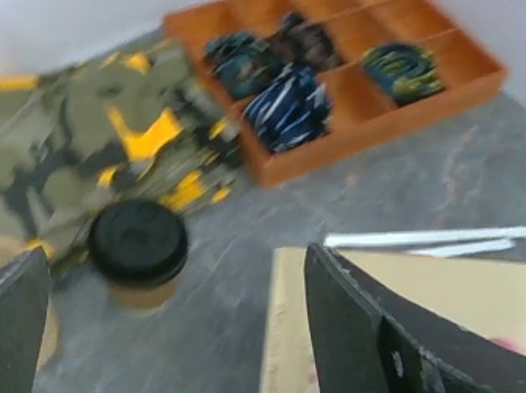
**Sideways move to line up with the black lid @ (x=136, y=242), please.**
Left: 36 mm

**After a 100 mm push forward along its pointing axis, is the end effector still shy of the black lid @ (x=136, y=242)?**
Yes

